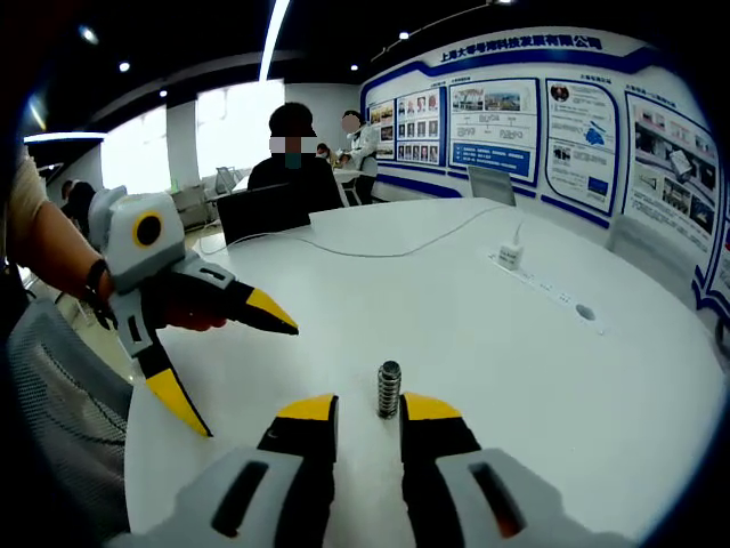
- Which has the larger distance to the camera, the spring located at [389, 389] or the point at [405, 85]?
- The point at [405, 85].
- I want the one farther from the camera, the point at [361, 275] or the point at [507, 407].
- The point at [361, 275].
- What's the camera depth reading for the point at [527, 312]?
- 0.27m.
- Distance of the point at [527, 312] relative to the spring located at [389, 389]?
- 0.24m.
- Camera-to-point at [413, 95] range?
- 2.58m.
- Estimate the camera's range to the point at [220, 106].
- 2.83m.
